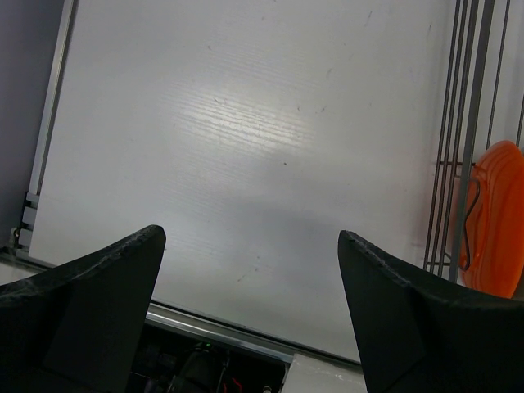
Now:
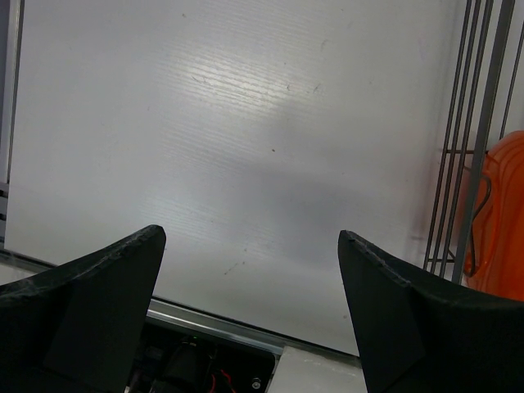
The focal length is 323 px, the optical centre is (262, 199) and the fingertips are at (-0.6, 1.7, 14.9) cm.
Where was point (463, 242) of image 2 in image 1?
[457, 239]
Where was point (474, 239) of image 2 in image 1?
[467, 235]
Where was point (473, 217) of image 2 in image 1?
[465, 218]
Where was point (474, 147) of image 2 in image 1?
[462, 159]
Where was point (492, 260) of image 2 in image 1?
[484, 253]
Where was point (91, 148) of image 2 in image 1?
[116, 162]
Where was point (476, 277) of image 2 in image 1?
[471, 270]
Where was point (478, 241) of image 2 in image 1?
[471, 237]
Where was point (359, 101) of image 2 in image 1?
[360, 120]
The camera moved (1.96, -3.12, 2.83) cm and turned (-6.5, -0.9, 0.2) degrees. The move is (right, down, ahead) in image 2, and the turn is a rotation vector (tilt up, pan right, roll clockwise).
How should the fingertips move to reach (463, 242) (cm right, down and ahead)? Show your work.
Same point in image 1: (457, 239)
Lens distortion: small
With the camera's turn undone = (457, 239) rotated by (6.5, 0.9, -0.2) degrees = (463, 202)
Disparity in y = 202 − 242 = -40 px
Pixels from centre = 202 − 199 = 3 px
Depth = (focal length × move down − pixels from centre × move ahead) / disparity = (323 × (-3.12) − 3 × 2.83) / (-40) = (-1007.76 − 8.49) / (-40) = -1016.25 / (-40) = 25.4 cm
Right of the camera ≈ 16.0 cm
Down from the camera ≈ 3.5 cm
From the fingertips = (right, down, depth) − fingertips = (16.0, 3.5, 25.4) − (-0.6, 1.7, 14.9) = (16.6, 1.8, 10.5) cm
Would the fingertips close on that exact spot? no
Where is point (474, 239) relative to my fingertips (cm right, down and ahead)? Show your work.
Same point in image 1: (467, 235)
Lens distortion: small
With the camera's turn undone = (467, 235) rotated by (6.5, 0.9, -0.2) degrees = (473, 198)
Disparity in y = 198 − 239 = -41 px
Pixels from centre = 198 − 199 = -1 px
Depth = (focal length × move down − pixels from centre × move ahead) / disparity = (323 × (-3.12) − (-1) × 2.83) / (-41) = (-1007.76 − (-2.83)) / (-41) = -1004.93 / (-41) = 24.5 cm
Right of the camera ≈ 16.3 cm
Down from the camera ≈ 3.1 cm
From the fingertips = (right, down, depth) − fingertips = (16.3, 3.1, 24.5) − (-0.6, 1.7, 14.9) = (16.9, 1.4, 9.6) cm
Would the fingertips close on that exact spot? no
